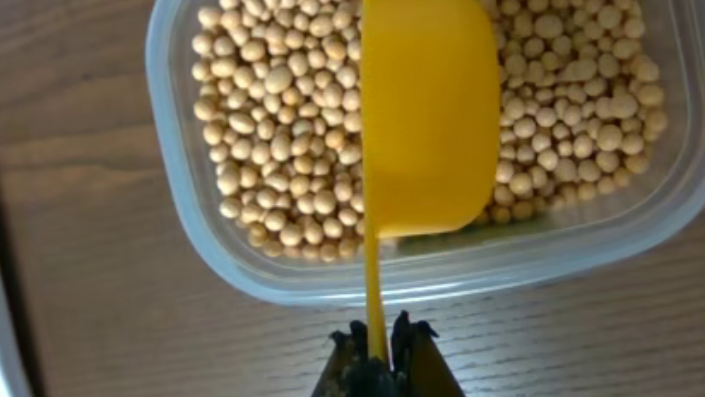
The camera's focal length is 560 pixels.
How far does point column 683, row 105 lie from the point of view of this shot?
Approximately 0.142m.
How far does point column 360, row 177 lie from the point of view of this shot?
Approximately 0.178m.
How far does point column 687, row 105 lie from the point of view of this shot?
Approximately 0.140m.
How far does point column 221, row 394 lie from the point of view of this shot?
Approximately 0.265m.
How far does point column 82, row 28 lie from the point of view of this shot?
Approximately 0.261m.
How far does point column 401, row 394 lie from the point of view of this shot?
Approximately 0.078m.
